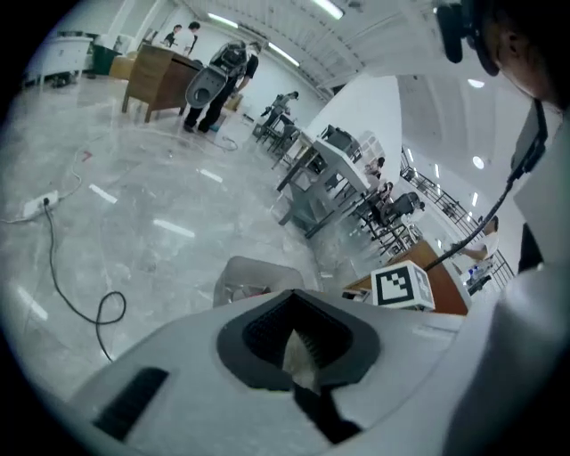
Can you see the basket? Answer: yes
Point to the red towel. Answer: I can't spot any red towel.
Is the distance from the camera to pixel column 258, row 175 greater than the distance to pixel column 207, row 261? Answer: yes
